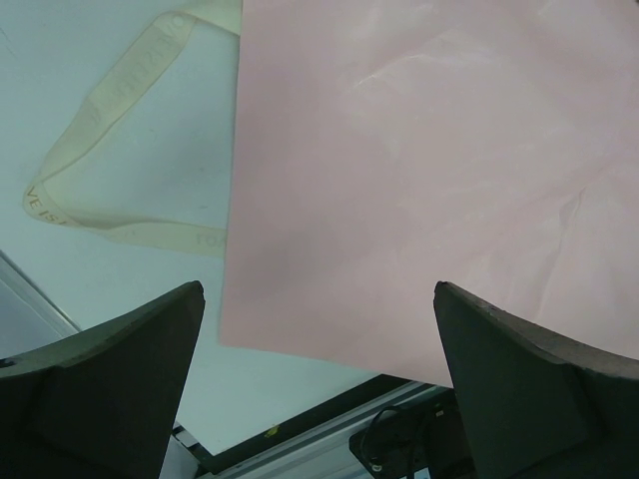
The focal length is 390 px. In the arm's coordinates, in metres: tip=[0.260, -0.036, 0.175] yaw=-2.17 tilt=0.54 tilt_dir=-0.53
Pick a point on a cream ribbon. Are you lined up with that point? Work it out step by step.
Cream ribbon: at (163, 40)
Going straight down, the gripper lands at: (328, 197)
Error right in the picture ≈ -0.113 m
Error up in the picture ≈ 0.108 m
Picture right, in the arm's axes = (cos(yaw), sin(yaw)) = (cos(-2.17), sin(-2.17)) = (-0.564, -0.826)
Picture up, in the arm's axes = (-sin(yaw), cos(yaw)) = (0.826, -0.564)
Move = error right · picture right + error up · picture up = -0.113 · (-0.564, -0.826) + 0.108 · (0.826, -0.564) = (0.153, 0.032) m
Target = tip + move = (0.260, -0.036) + (0.153, 0.032) = (0.413, -0.004) m
Length of the move = √(0.153² + 0.032²) = 0.156 m
Lined up (within 0.02 m)? 0.156 ≥ 0.02, so no
